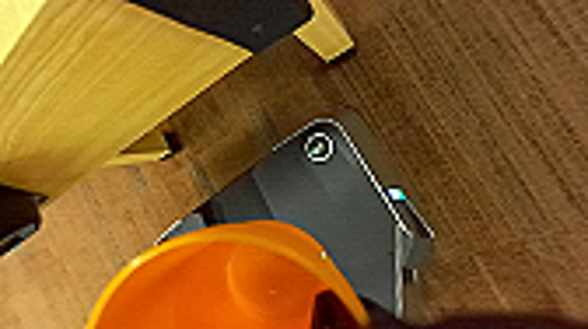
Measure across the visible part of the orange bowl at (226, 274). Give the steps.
Physical span ≈ 8.9 cm
Edge pixels: (117, 274), (341, 274)
Span in pixels = 341 − 117 = 224 px
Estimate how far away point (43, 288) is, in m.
1.672
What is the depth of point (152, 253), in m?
0.125
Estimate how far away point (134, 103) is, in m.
0.242
